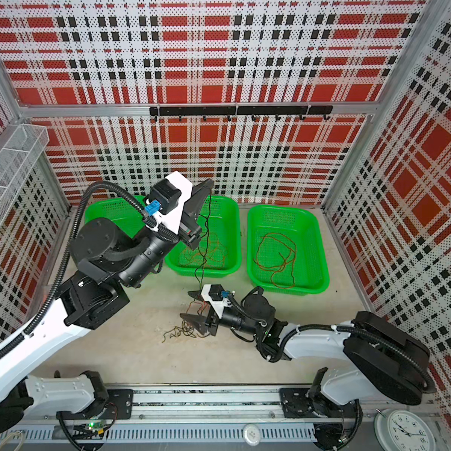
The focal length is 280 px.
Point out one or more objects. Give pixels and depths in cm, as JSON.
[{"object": "black hook rail", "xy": [180, 112], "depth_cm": 89.7}]
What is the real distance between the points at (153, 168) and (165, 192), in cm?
84.8
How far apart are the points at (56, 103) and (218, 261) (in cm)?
78.2
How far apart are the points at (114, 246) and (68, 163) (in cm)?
90.1
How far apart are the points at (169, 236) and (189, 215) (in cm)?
5.3
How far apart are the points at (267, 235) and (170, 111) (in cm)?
59.4
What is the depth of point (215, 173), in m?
1.162
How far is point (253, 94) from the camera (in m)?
0.895
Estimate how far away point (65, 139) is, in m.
1.014
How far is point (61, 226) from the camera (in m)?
1.234
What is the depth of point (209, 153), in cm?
108.5
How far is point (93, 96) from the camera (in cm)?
89.5
